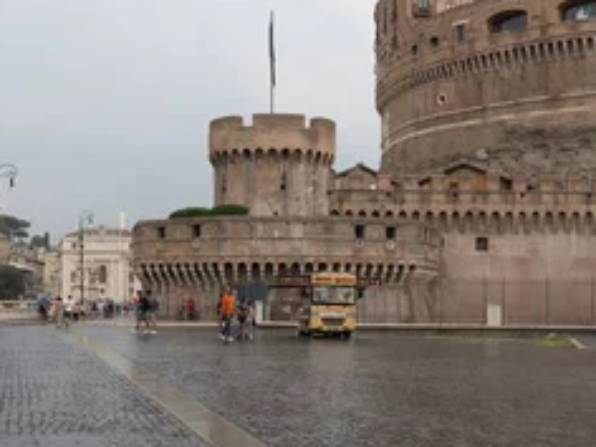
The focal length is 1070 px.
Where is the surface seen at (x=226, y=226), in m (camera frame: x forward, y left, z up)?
(49.25, 3.30, -0.13)

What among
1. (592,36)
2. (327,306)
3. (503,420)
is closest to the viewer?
(503,420)

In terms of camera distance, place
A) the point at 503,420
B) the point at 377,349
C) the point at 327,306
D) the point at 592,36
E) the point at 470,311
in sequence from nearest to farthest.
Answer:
the point at 503,420 → the point at 377,349 → the point at 327,306 → the point at 470,311 → the point at 592,36

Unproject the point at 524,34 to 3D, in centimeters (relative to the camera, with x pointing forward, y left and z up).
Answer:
(6736, -1397, 1167)

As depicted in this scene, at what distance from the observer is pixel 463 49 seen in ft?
230

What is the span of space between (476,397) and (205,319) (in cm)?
3624

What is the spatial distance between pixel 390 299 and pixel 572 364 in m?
28.1

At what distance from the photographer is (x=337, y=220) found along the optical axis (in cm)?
4932

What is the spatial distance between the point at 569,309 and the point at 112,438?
4802cm

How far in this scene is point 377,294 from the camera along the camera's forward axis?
50820 millimetres

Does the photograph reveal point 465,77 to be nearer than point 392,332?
No

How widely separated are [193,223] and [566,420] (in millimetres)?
38418

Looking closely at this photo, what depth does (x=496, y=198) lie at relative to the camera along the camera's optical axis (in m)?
56.9

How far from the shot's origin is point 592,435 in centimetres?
1126

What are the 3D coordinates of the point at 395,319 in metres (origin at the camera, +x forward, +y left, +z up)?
(50.78, -4.60, -4.56)

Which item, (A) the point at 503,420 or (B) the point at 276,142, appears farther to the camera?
(B) the point at 276,142

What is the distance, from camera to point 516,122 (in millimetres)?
66958

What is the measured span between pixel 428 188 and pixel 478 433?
4633 centimetres

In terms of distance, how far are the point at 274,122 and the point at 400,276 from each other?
11156 millimetres

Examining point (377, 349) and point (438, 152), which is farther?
point (438, 152)

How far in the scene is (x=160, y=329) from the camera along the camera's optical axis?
43.5 meters

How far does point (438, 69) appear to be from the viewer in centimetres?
7233

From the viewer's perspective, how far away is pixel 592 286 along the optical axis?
186ft
